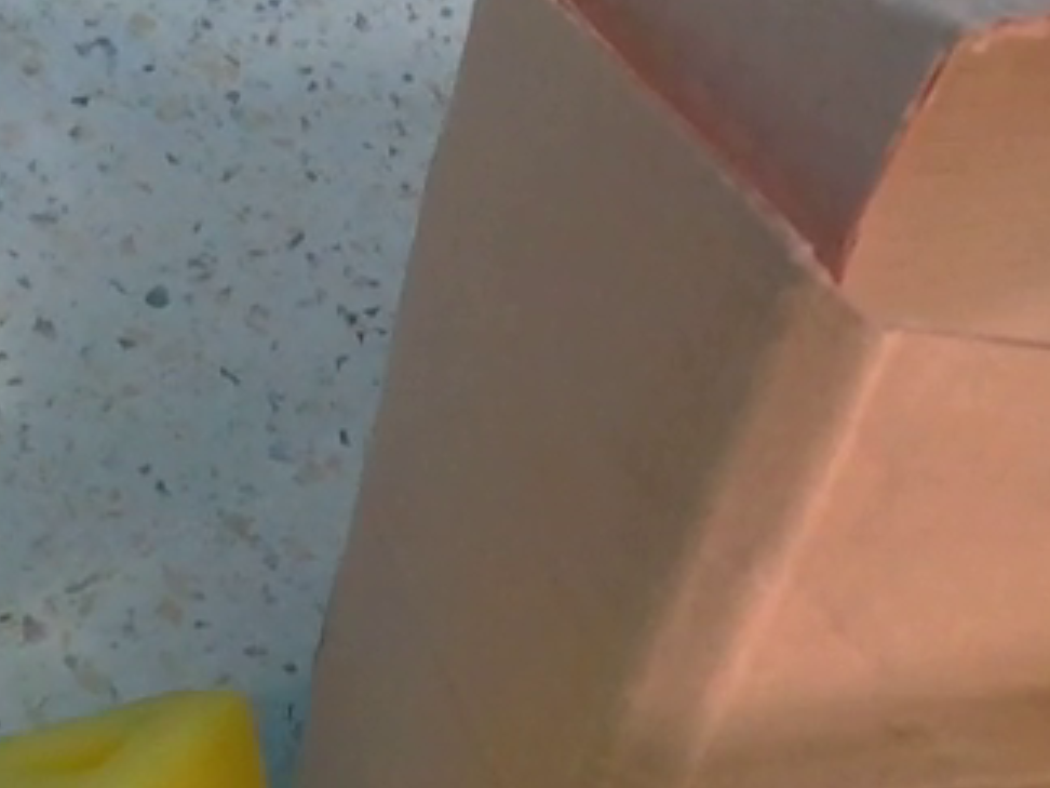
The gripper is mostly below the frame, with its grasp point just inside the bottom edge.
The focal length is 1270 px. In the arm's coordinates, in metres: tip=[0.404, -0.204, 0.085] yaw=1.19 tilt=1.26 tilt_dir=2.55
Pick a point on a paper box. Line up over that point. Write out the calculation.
Paper box: pixel (844, 445)
Spot straight below the gripper: (691, 763)
Error right in the picture ≈ -0.013 m (measured in the arm's xy plane; from this camera angle, the point appears right of the landing spot)
Error up in the picture ≈ 0.002 m
Picture right, in the arm's axes = (cos(yaw), sin(yaw)) = (cos(1.19), sin(1.19)) = (0.372, 0.928)
Picture up, in the arm's axes = (-sin(yaw), cos(yaw)) = (-0.928, 0.372)
Move = error right · picture right + error up · picture up = -0.013 · (0.372, 0.928) + 0.002 · (-0.928, 0.372) = (-0.007, -0.011) m
Target = tip + move = (0.404, -0.204) + (-0.007, -0.011) = (0.397, -0.215) m
Length of the move = √((-0.007)² + (-0.011)²) = 0.013 m
Lined up already (within 0.02 m)? 0.013 < 0.02, so yes
